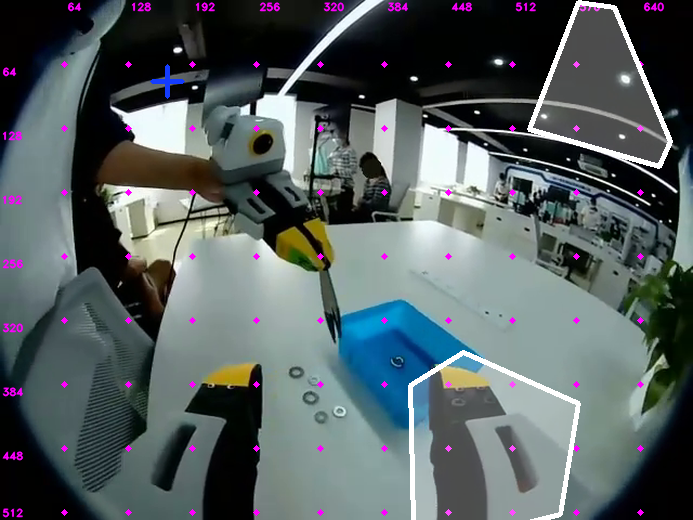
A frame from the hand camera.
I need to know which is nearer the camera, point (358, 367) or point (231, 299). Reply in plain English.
Closer: point (358, 367)
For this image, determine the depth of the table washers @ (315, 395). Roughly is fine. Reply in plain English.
It's 23 centimeters away.
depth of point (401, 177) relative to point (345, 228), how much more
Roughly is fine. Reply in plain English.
Around 323 centimeters, I think.
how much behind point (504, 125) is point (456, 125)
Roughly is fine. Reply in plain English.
It's 97 centimeters farther away.
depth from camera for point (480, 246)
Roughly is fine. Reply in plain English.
Estimated at 83 centimeters.
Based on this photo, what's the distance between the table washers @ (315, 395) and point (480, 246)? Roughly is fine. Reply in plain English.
approx 87 centimeters
